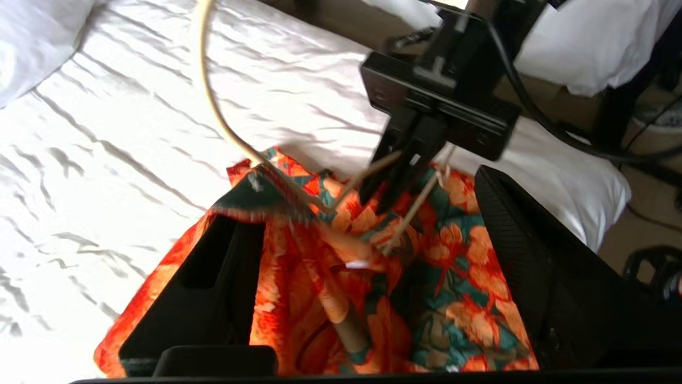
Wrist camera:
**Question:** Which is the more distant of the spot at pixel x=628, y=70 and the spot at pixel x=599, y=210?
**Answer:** The spot at pixel x=628, y=70.

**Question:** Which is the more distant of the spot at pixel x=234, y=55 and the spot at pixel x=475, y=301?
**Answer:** The spot at pixel x=234, y=55.

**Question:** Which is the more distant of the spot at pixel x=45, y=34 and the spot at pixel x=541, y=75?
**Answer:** The spot at pixel x=541, y=75.

